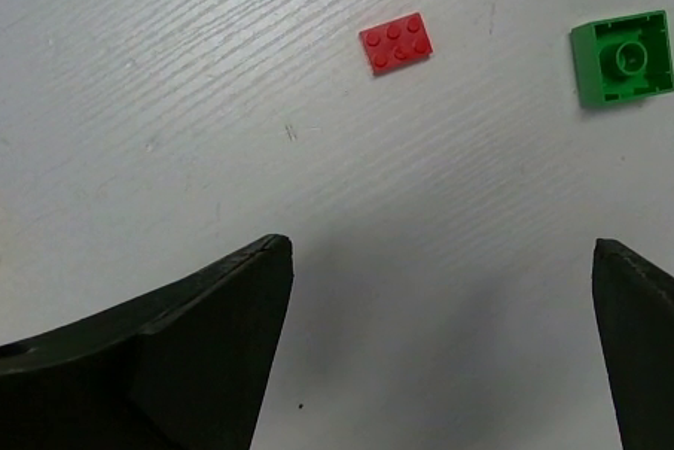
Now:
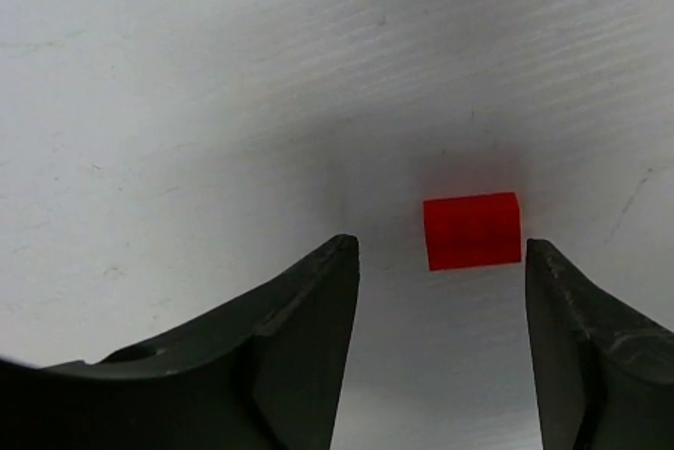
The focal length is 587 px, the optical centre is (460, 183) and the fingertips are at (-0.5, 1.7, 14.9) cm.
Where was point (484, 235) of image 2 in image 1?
[405, 44]
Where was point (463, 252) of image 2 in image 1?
[394, 59]
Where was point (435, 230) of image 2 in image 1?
[371, 50]
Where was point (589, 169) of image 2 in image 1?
out of view
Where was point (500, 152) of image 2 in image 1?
out of view
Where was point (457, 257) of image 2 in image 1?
[391, 64]
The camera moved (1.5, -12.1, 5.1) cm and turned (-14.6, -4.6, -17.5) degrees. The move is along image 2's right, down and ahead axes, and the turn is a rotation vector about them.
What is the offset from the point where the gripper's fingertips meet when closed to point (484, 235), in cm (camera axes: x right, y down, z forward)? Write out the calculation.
Match in image 1: (405, 44)
Lens distortion: small
Without the rotation = (405, 44) rotated by (14.6, 4.6, 17.5) degrees = (522, -130)
Shift in y = -130 - 235 = -365 px
Pixels from centre = -130 - 183 = -313 px
Depth = (focal length * move down - pixels from centre * move ahead) / shift = (587 * (-12.1) - (-313) * 5.1) / (-365) = (-7102.7 - (-1596.3)) / (-365) = -5506.4 / (-365) = 15.1 cm
Right of the camera = (x - centre x) * depth / focal length = (484 - 460) * 15.1 / 587 = 0.6 cm
Down from the camera = (y - centre y) * depth / focal length = (235 - 183) * 15.1 / 587 = 1.3 cm
Offset = (right, down, depth) - fingertips = (0.6, 1.3, 15.1) - (-0.5, 1.7, 14.9) = (1.1, -0.4, 0.2) cm
Would the fingertips close on that exact spot? yes
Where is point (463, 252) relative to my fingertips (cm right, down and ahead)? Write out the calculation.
Match in image 1: (394, 59)
Lens distortion: small
Without the rotation = (394, 59) rotated by (14.6, 4.6, 17.5) degrees = (505, -116)
Shift in y = -116 - 252 = -368 px
Pixels from centre = -116 - 183 = -299 px
Depth = (focal length * move down - pixels from centre * move ahead) / shift = (587 * (-12.1) - (-299) * 5.1) / (-368) = (-7102.7 - (-1524.9)) / (-368) = -5577.8 / (-368) = 15.2 cm
Right of the camera = (x - centre x) * depth / focal length = (463 - 460) * 15.2 / 587 = 0.1 cm
Down from the camera = (y - centre y) * depth / focal length = (252 - 183) * 15.2 / 587 = 1.8 cm
Offset = (right, down, depth) - fingertips = (0.1, 1.8, 15.2) - (-0.5, 1.7, 14.9) = (0.6, 0.1, 0.3) cm
Would the fingertips close on that exact spot? yes
